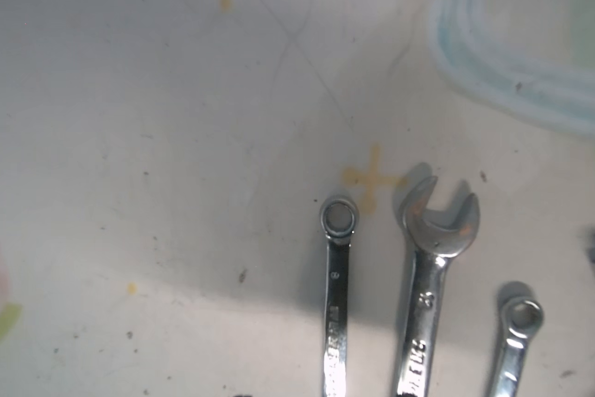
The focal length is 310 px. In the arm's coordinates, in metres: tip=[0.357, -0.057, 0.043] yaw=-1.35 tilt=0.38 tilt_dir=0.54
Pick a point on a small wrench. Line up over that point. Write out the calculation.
Small wrench: pixel (337, 211)
Where the gripper would land: (334, 342)
Offset right in the picture ≈ 0.001 m
Offset up in the picture ≈ 0.049 m
Picture right, in the arm's axes = (cos(yaw), sin(yaw)) = (cos(-1.35), sin(-1.35)) = (0.219, -0.976)
Picture up, in the arm's axes = (-sin(yaw), cos(yaw)) = (0.976, 0.219)
Move = offset right · picture right + offset up · picture up = 0.001 · (0.219, -0.976) + 0.049 · (0.976, 0.219) = (0.048, 0.010) m
Goal = tip + move = (0.357, -0.057) + (0.048, 0.010) = (0.405, -0.047) m
Length of the move = √(0.048² + 0.010²) = 0.049 m
Lined up before moving (within 0.02 m)? 0.049 ≥ 0.02, so no
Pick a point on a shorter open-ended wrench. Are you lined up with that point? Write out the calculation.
Shorter open-ended wrench: pixel (519, 311)
Where the gripper would land: (334, 342)
Offset right in the picture ≈ 0.068 m
Offset up in the picture ≈ 0.015 m
Picture right, in the arm's axes = (cos(yaw), sin(yaw)) = (cos(-1.35), sin(-1.35)) = (0.219, -0.976)
Picture up, in the arm's axes = (-sin(yaw), cos(yaw)) = (0.976, 0.219)
Move = offset right · picture right + offset up · picture up = 0.068 · (0.219, -0.976) + 0.015 · (0.976, 0.219) = (0.030, -0.063) m
Goal = tip + move = (0.357, -0.057) + (0.030, -0.063) = (0.387, -0.120) m
Length of the move = √(0.030² + (-0.063)²) = 0.070 m
Lined up (within 0.02 m)? 0.070 ≥ 0.02, so no
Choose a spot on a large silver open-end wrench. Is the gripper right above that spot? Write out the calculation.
Large silver open-end wrench: pixel (439, 242)
Where the gripper would land: (334, 342)
Offset right in the picture ≈ 0.039 m
Offset up in the picture ≈ 0.040 m
Picture right, in the arm's axes = (cos(yaw), sin(yaw)) = (cos(-1.35), sin(-1.35)) = (0.219, -0.976)
Picture up, in the arm's axes = (-sin(yaw), cos(yaw)) = (0.976, 0.219)
Move = offset right · picture right + offset up · picture up = 0.039 · (0.219, -0.976) + 0.040 · (0.976, 0.219) = (0.048, -0.029) m
Goal = tip + move = (0.357, -0.057) + (0.048, -0.029) = (0.405, -0.086) m
Length of the move = √(0.048² + (-0.029)²) = 0.056 m
Lined up (within 0.02 m)? 0.056 ≥ 0.02, so no
